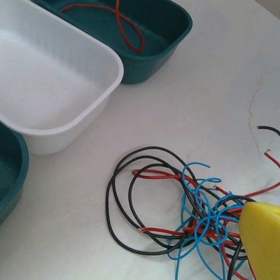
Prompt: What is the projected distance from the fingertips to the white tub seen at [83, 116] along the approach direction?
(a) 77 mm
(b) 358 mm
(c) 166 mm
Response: (c) 166 mm

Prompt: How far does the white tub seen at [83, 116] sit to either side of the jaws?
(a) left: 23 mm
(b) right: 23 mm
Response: (a) left: 23 mm

